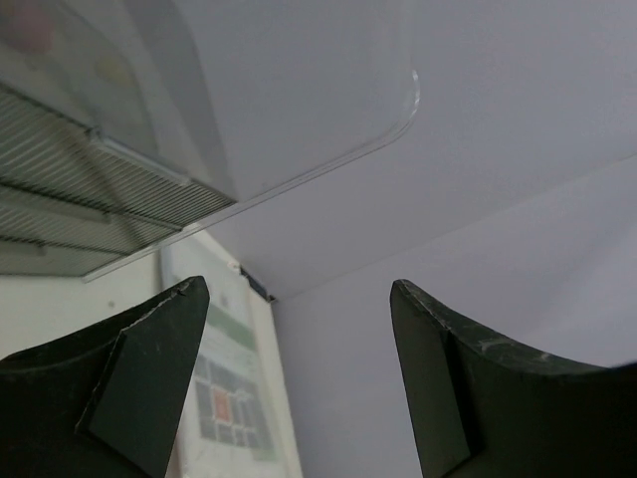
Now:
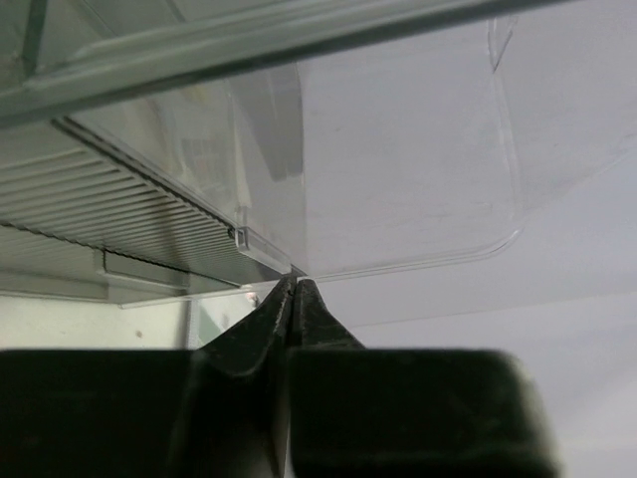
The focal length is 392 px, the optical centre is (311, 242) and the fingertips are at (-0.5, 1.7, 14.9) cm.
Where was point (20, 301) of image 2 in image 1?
out of view
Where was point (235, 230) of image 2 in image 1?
[92, 131]
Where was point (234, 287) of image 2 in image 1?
[176, 230]
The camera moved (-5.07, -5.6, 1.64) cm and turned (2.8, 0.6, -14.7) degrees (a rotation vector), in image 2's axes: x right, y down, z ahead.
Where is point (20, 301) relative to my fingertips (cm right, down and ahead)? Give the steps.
Match in image 1: out of view, so can't triangulate
Depth ≈ 22.9 cm
Right of the camera ≈ -17.2 cm
Down from the camera ≈ 3.5 cm
From the fingertips = (right, down, depth) − fingertips = (-17.2, 3.5, 22.9) − (-0.5, 1.7, 14.9) = (-16.7, 1.8, 8.0) cm
Between the fingers? no
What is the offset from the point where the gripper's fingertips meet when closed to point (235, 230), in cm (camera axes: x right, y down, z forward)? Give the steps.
Match in image 1: (92, 131)
Lens distortion: small
Without the rotation = (92, 131) rotated by (-2.8, -0.6, 14.7) degrees = (123, 99)
Shift in y = 99 − 230 = -131 px
Pixels from centre = 99 − 242 = -143 px
Depth = (focal length × move down − pixels from centre × move ahead) / shift = (392 × (-5.6) − (-143) × 1.64) / (-131) = (-2195.2 − (-234.52)) / (-131) = -1960.68 / (-131) = 15.0 cm
Right of the camera = (x − centre x) × depth / focal length = (235 − 311) × 15.0 / 392 = -2.9 cm
Down from the camera = (y − centre y) × depth / focal length = (230 − 242) × 15.0 / 392 = -0.5 cm
From the fingertips = (right, down, depth) − fingertips = (-2.9, -0.5, 15.0) − (-0.5, 1.7, 14.9) = (-2.4, -2.2, 0.1) cm
Between the fingers? no
